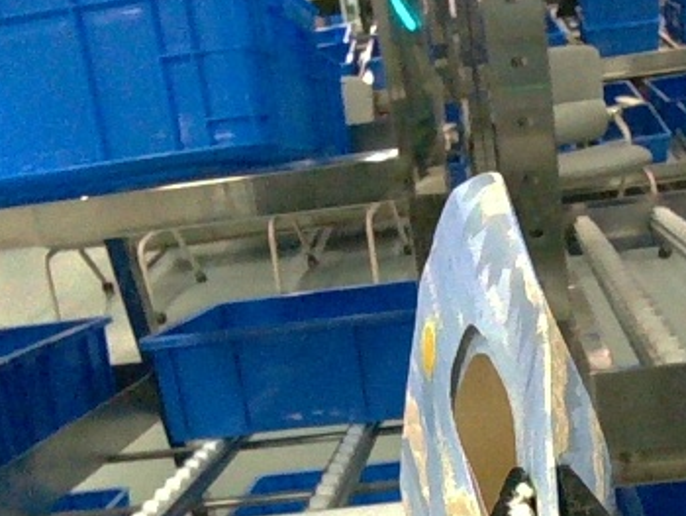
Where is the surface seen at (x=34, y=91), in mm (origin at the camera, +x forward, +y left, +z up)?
(712, 252, 137)

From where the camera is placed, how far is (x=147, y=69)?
2.273 ft

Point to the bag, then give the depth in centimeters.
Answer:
(477, 303), 13.3 centimeters

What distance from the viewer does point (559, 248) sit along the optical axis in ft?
2.275

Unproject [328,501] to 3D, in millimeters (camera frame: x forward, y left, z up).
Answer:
(955, 17, -296)

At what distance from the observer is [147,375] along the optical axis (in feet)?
5.004

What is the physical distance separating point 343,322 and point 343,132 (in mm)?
321

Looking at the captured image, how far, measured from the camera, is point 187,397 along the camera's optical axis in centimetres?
125.9

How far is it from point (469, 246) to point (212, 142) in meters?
0.571

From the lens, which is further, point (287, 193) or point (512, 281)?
point (287, 193)

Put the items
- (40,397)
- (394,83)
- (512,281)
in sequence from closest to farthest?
(512,281) → (394,83) → (40,397)

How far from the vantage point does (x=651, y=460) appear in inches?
24.25

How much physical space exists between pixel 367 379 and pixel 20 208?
0.609 metres

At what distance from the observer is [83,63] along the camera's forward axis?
0.702 metres

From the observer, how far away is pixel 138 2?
0.688m

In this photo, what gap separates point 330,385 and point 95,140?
60.7 centimetres

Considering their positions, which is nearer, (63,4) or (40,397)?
(63,4)

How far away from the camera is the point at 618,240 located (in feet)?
4.498
